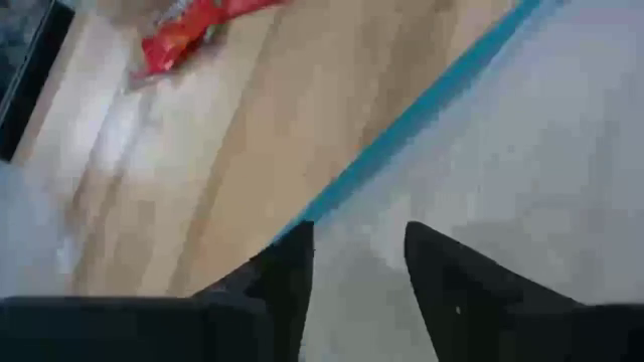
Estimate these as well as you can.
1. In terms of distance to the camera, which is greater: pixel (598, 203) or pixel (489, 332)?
pixel (598, 203)
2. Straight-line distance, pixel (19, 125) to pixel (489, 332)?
about 50.1 centimeters
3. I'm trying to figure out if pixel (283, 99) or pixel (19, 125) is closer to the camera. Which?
pixel (283, 99)
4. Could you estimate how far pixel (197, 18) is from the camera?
about 27.8 centimeters
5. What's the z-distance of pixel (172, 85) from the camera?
about 29.8 centimeters
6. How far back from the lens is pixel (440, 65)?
about 19.5 centimeters
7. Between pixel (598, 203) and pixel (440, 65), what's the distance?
about 10.9 centimeters
